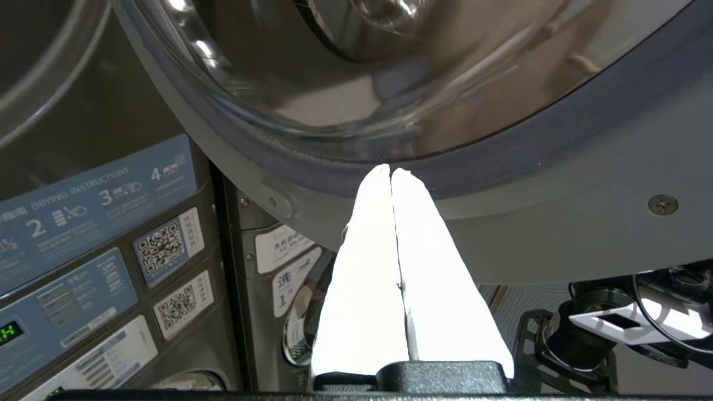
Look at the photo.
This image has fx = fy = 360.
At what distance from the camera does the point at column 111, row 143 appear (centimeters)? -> 41.3
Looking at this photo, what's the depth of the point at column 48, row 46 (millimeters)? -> 343
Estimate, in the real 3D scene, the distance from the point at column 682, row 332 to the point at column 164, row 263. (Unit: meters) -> 0.664
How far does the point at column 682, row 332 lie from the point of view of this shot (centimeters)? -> 38.3
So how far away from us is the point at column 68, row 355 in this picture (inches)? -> 18.3
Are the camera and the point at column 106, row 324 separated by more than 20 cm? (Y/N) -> Y
